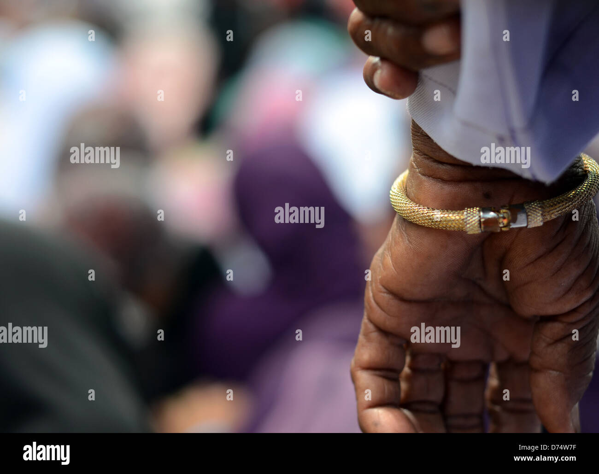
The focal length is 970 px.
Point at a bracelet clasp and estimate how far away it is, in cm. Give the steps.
Position in the image: (502, 218)
Edges: (480, 221), (526, 214)
Span in pixels = sqrt((526 - 480)^2 + (221 - 214)^2) = 47 px
Physical span ≈ 1.8 cm
Depth = focal length * physical span / span in pixels = 970 * 1.8 / 47 = 37.1 cm
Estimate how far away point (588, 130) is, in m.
0.375
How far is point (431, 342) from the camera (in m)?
0.417
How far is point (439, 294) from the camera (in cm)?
41.1
